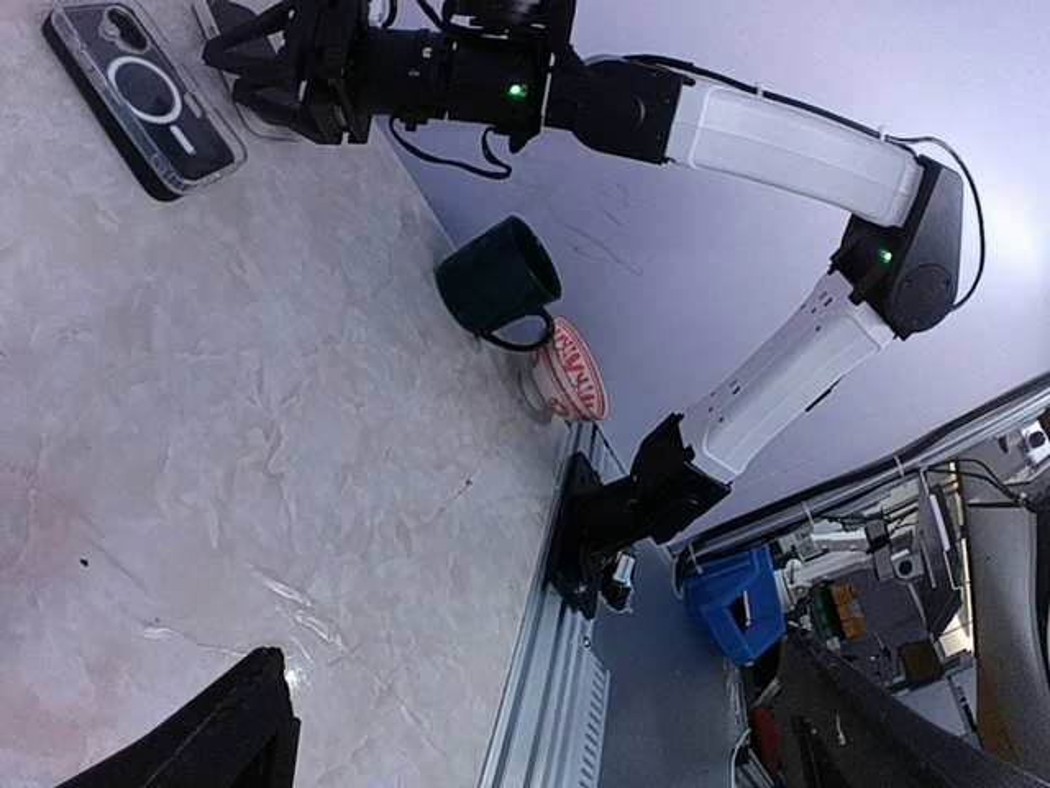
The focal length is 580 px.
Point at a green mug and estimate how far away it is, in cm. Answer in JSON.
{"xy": [501, 279], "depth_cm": 49.8}
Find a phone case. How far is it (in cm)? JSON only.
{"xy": [176, 143], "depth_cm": 26.1}
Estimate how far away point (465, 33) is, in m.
0.29
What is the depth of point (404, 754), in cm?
25.1
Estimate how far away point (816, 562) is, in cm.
123.9
